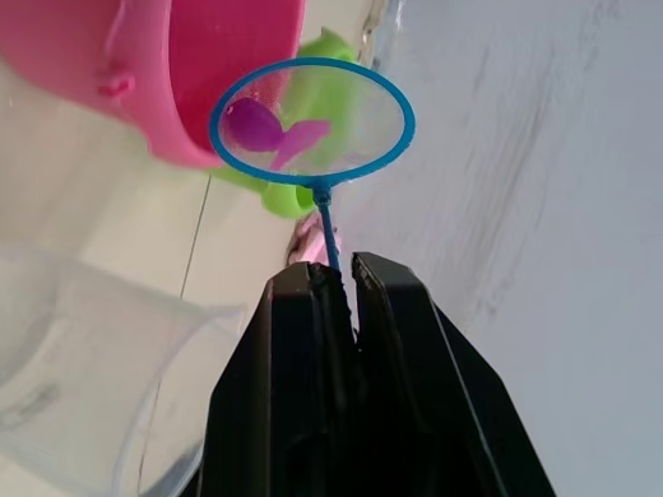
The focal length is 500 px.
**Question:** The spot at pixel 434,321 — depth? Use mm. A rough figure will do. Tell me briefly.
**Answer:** Its depth is about 70 mm.

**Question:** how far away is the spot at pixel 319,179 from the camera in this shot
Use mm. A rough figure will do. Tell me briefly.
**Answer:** The depth is 167 mm.

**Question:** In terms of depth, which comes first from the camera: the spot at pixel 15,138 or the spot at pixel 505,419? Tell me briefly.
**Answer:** Going with the spot at pixel 505,419.

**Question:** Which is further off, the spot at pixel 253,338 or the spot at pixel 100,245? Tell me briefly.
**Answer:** Probably the spot at pixel 100,245.

